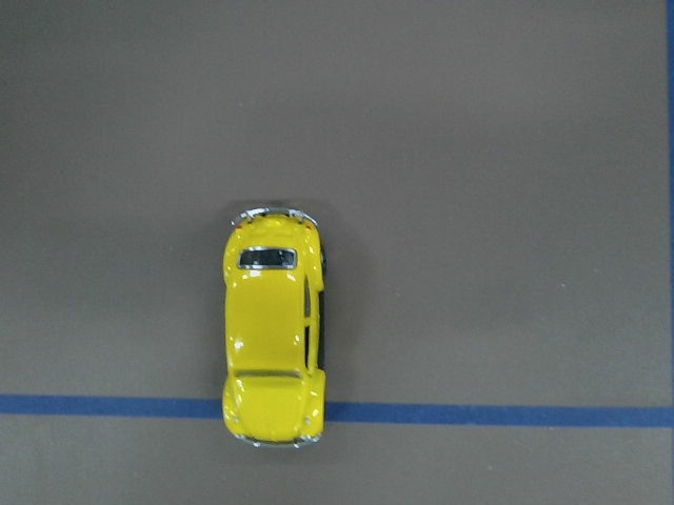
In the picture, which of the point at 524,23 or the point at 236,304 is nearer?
the point at 236,304

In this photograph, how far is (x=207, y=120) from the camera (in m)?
0.26

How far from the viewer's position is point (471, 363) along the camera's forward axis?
0.818ft

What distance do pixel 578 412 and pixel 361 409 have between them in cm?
11.0

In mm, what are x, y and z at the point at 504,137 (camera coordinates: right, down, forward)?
(87, -59, 251)

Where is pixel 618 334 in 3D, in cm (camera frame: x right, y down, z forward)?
(14.3, 4.2, 24.7)

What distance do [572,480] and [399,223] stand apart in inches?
6.19

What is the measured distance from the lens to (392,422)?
250 millimetres

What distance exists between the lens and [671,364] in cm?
24.5

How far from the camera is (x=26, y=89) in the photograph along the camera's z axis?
0.26 m

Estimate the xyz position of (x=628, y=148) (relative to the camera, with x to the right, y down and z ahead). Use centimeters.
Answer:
(14.9, -5.2, 24.8)

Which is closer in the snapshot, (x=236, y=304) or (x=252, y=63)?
(x=236, y=304)

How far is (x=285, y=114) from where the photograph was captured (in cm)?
25.6

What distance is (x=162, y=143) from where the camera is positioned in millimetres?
257

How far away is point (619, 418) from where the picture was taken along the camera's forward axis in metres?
0.25

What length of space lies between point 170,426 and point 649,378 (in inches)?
9.75

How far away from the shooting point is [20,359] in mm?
257

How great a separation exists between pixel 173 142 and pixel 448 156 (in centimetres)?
14.5

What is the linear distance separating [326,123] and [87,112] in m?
0.13

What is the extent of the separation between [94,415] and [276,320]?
0.12 meters
